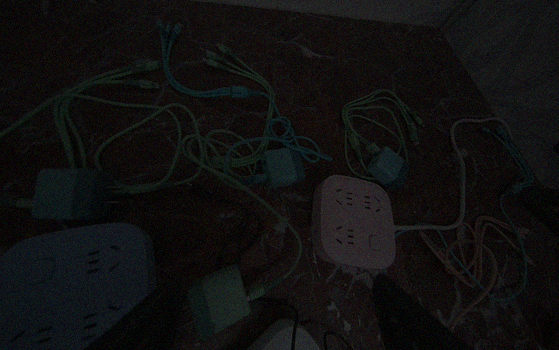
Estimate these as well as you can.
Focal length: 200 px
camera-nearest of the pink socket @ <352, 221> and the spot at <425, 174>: pink socket @ <352, 221>
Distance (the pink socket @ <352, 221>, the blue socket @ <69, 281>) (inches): 10.2
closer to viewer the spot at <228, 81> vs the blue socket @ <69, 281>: blue socket @ <69, 281>
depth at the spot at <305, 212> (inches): 9.9
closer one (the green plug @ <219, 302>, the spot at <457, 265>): green plug @ <219, 302>
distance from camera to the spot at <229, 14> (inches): 13.4
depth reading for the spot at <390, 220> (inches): 9.6
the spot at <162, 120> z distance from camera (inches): 9.7
